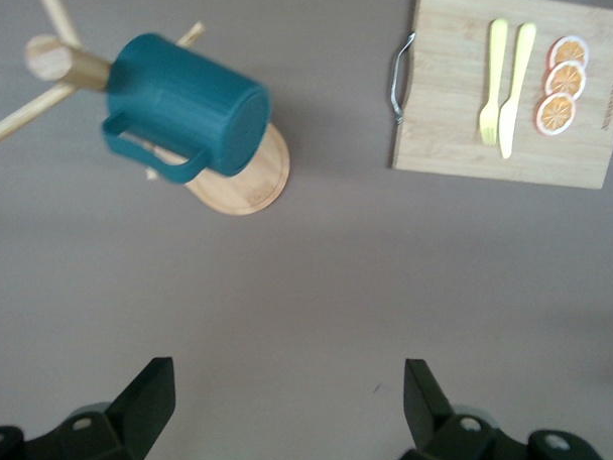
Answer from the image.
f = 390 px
[request] How far is the spot at pixel (341, 414) from me, looking through this camera, in inches? Return JSON.
[reply] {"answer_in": 25}
[request] Has the spot at pixel (15, 201) got more than 30 inches of space between it and the camera? Return JSON.
[reply] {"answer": false}
[request] Find the depth of the spot at pixel (509, 339). (in inches) Return JSON.
[reply] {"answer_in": 25}
[request] distance camera the spot at pixel (602, 273)
(in inches) Return JSON.
[reply] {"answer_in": 25}
